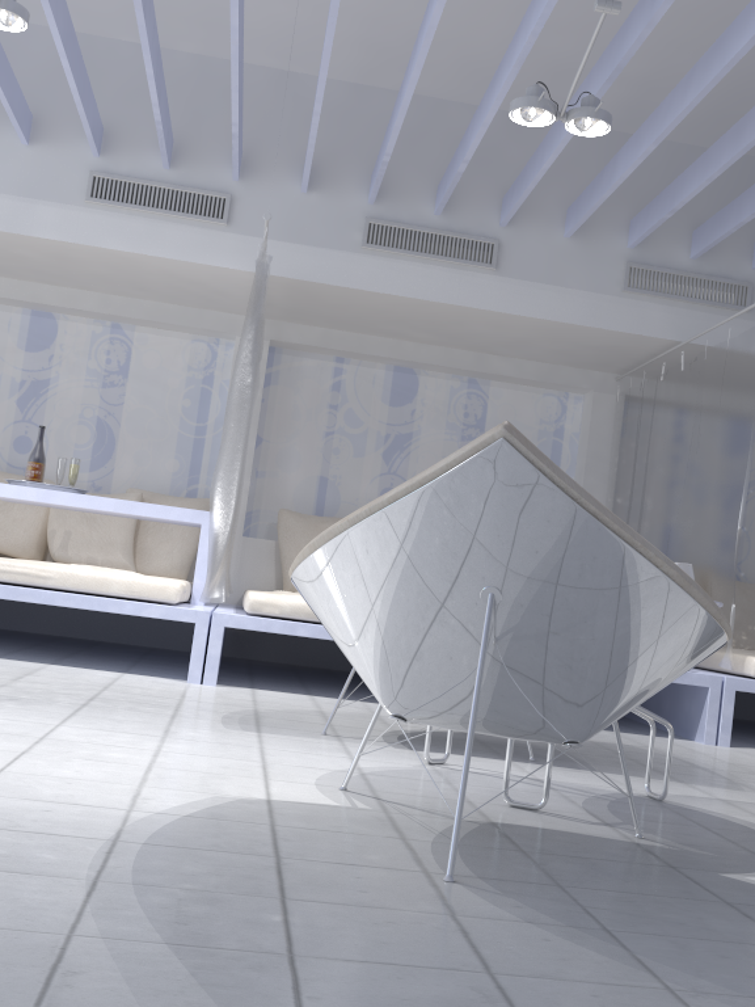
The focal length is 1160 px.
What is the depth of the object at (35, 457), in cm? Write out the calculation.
Edges: (40, 426), (34, 482)
Real span ≈ 27.7 cm
Apparent span = √((40 − 34)² + (482 − 426)²) = 56 px
Distance from the camera = focal length × real span / apparent span = 1160 × 27.7 / 56 = 573.8 cm
